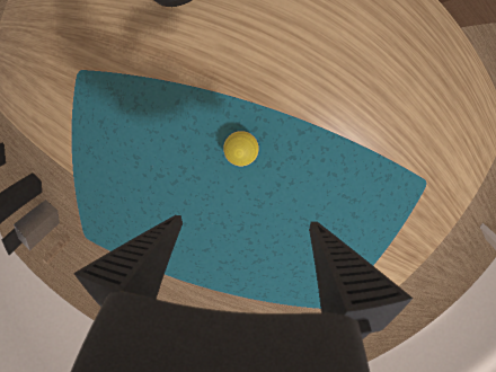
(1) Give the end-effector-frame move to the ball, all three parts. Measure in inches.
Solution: 0.6 in to the left, 0.4 in up and 4.8 in forward.
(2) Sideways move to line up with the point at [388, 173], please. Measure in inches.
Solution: 8.1 in to the right.
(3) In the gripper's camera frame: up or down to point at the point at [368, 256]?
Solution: Down.
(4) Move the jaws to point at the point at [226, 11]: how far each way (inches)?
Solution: 1.5 in to the left and 7.2 in up.
